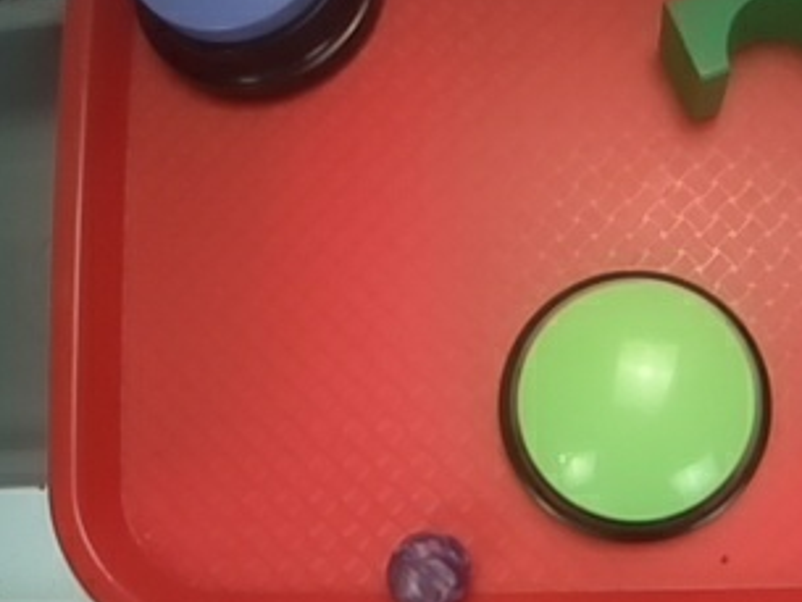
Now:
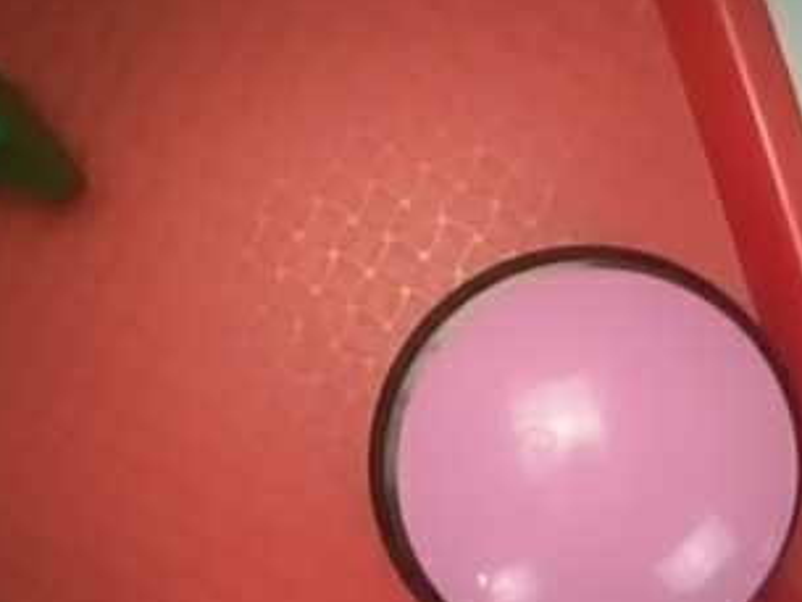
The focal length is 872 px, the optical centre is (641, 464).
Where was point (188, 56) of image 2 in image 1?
out of view
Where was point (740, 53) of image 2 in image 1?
out of view
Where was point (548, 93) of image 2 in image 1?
out of view
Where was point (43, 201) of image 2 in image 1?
out of view
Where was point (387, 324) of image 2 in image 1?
out of view
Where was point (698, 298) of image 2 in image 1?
out of view
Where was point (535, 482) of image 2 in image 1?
out of view
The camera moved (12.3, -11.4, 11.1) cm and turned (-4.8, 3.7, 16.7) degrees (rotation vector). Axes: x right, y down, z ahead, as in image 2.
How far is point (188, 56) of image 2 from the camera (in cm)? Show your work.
Same point in image 1: out of view, so can't triangulate
Depth ≈ 17.5 cm
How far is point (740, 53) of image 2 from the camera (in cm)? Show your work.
Same point in image 1: out of view, so can't triangulate
Depth ≈ 17.2 cm
